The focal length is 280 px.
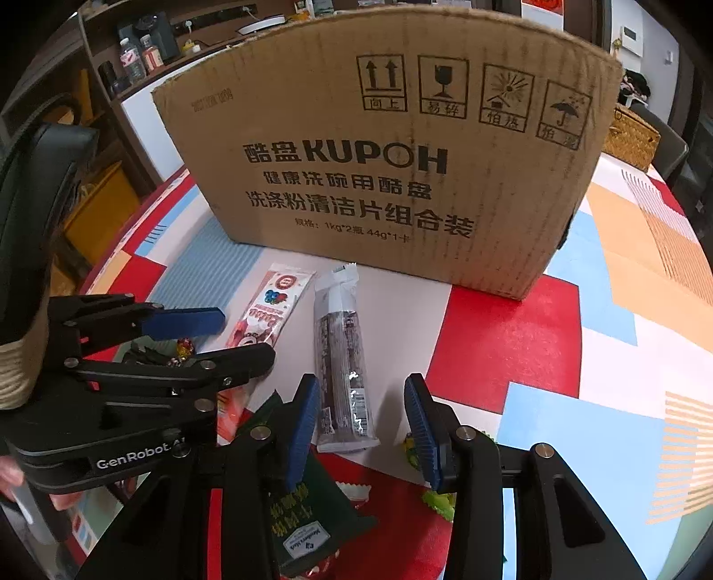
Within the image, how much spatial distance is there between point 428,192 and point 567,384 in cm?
13.4

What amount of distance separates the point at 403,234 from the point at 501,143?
75mm

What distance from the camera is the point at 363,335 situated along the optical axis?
16.0cm

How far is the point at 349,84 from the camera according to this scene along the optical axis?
0.08 m

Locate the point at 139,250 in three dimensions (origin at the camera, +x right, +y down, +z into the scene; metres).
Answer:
(-0.272, -0.071, 0.252)

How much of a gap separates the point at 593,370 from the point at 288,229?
221mm

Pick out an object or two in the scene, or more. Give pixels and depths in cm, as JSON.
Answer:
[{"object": "grey bar", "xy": [340, 357], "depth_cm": 13.8}]

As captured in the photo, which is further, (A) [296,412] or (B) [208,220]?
(B) [208,220]

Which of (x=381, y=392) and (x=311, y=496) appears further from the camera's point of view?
(x=381, y=392)

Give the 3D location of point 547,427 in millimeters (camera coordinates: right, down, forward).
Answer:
(103, 66, 115)

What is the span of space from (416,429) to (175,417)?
0.273ft

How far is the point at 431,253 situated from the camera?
0.15 m

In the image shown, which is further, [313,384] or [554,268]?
[554,268]

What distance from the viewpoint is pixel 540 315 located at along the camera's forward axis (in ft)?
0.49

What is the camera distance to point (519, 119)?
0.07 meters

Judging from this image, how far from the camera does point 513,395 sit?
0.420 feet

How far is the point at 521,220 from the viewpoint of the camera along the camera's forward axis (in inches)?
4.03

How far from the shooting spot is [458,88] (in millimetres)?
65
